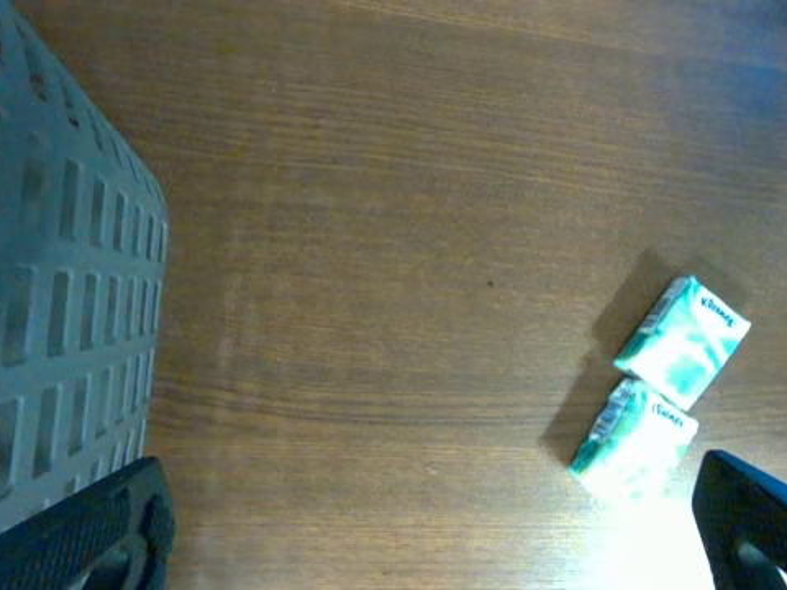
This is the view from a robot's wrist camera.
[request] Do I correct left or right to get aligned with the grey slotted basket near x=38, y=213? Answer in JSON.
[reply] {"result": "left"}
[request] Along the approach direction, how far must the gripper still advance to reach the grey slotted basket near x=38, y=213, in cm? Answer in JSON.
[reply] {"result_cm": 7.2}
